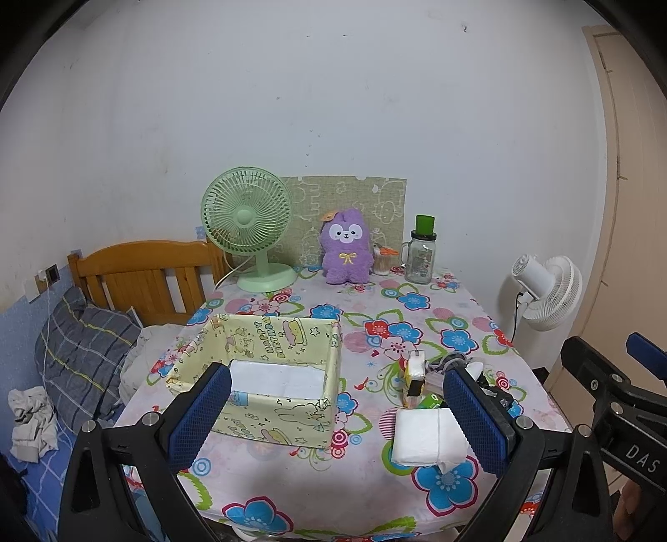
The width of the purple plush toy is 0.123 m.
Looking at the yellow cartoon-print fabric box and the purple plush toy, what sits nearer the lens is the yellow cartoon-print fabric box.
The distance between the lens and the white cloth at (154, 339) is 0.596 m.
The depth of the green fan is 0.516 m.
